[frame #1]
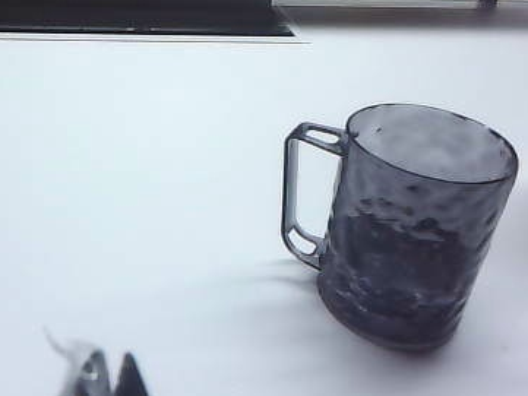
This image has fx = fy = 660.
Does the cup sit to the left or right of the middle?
Right

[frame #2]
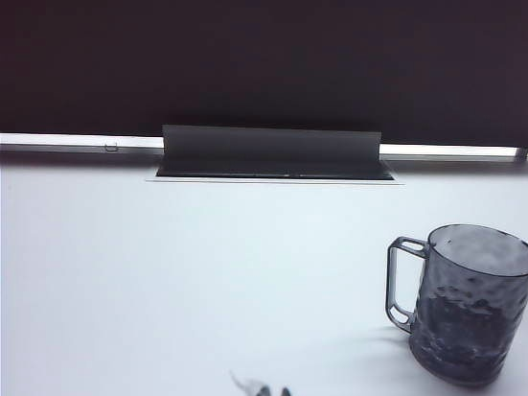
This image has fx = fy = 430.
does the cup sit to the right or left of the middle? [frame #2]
Right

